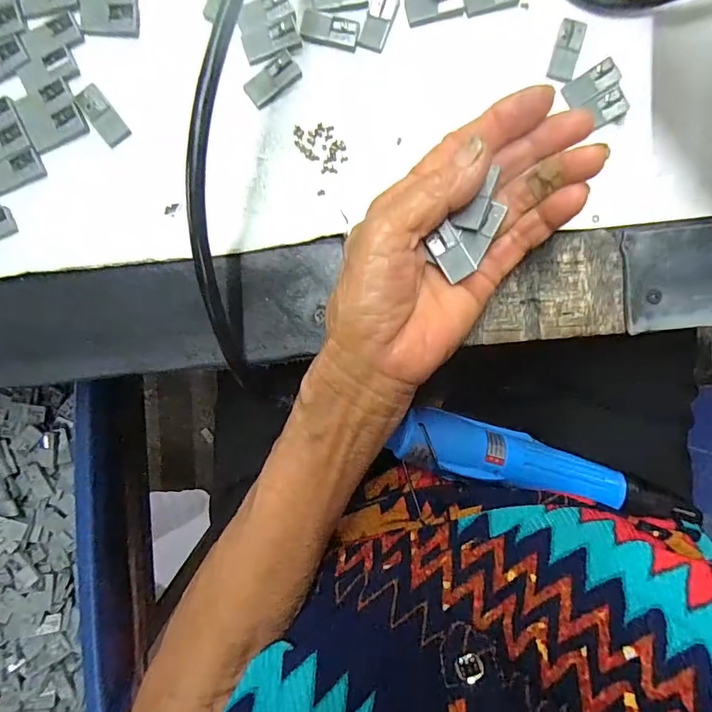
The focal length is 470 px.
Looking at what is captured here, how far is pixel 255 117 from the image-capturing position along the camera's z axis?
23.3 cm

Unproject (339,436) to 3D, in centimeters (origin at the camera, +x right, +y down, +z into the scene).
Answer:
(-0.7, 3.5, 20.6)

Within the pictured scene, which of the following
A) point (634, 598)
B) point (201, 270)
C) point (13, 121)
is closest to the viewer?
point (201, 270)

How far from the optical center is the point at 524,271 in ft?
0.788

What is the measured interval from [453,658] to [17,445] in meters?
0.364

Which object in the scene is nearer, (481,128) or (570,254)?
(481,128)

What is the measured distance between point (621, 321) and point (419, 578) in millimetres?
165

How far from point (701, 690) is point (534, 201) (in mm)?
200

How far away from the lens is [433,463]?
275 millimetres

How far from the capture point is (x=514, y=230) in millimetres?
204

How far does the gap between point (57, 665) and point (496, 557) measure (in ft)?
1.374

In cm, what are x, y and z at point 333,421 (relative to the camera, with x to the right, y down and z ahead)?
(-1.0, 2.9, 20.4)

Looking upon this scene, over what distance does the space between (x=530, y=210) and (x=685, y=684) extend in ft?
0.643

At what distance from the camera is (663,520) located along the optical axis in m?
0.318

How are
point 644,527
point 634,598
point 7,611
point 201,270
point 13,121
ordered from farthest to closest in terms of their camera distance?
point 7,611 → point 644,527 → point 13,121 → point 634,598 → point 201,270

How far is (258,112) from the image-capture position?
0.232 meters

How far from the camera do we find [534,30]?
9.14 inches

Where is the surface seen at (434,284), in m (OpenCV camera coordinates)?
(0.035, -0.032, 0.206)

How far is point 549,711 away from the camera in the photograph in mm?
177

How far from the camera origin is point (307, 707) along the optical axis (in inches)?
7.87

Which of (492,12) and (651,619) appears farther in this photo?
(492,12)

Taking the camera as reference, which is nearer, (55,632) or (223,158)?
(223,158)

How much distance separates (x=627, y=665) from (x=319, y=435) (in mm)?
152
